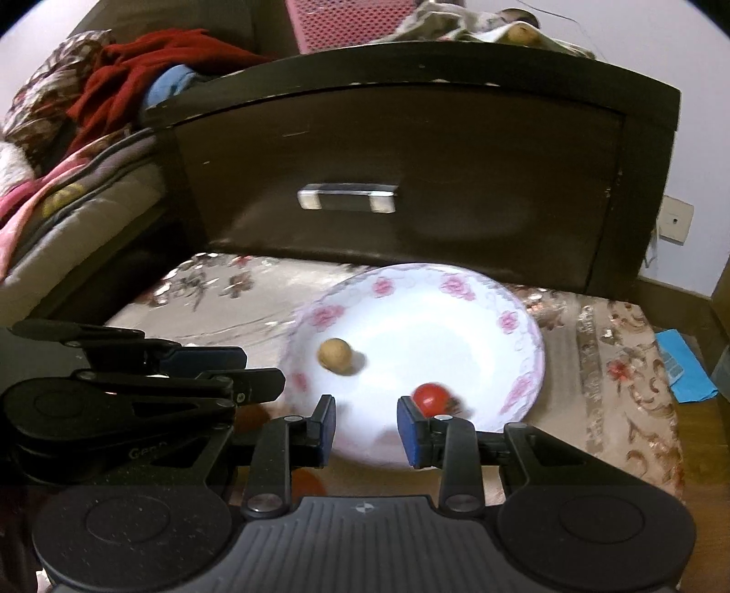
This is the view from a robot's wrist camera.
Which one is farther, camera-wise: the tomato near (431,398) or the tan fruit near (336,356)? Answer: The tan fruit sits farther back.
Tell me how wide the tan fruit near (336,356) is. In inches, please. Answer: Around 1.0in across.
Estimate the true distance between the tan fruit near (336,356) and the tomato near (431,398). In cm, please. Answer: ~7.8cm
